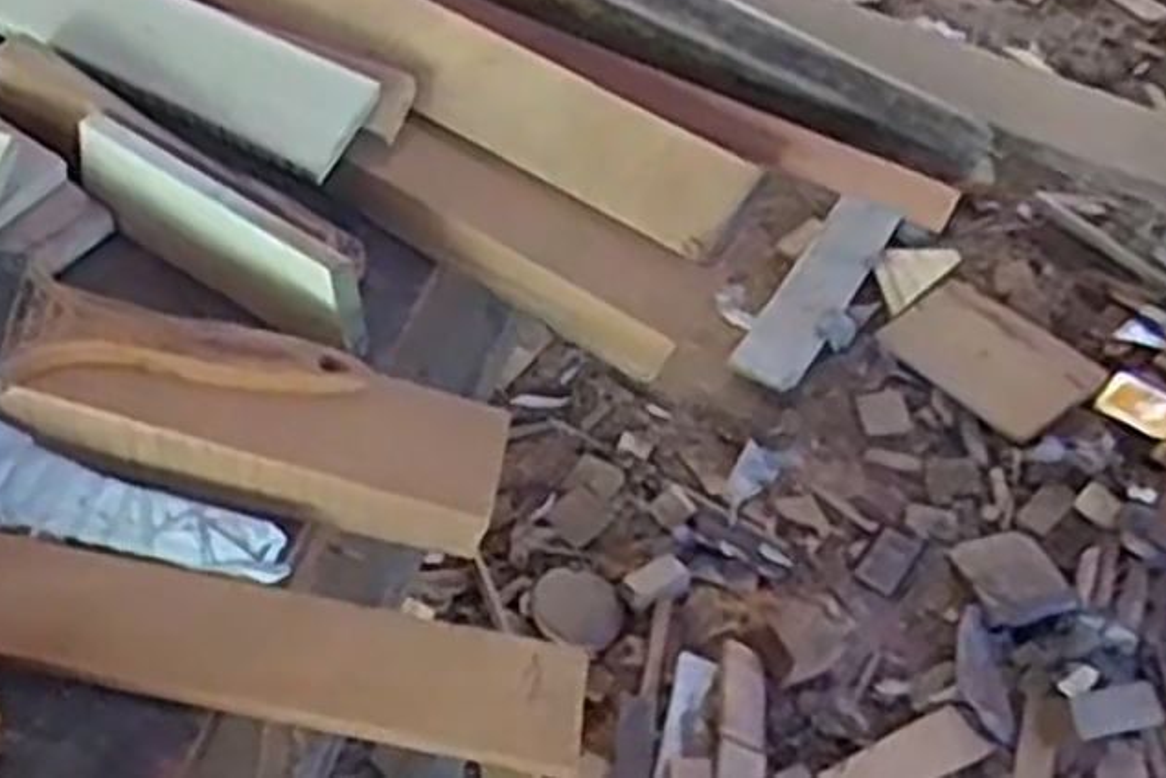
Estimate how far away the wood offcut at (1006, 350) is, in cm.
144.8
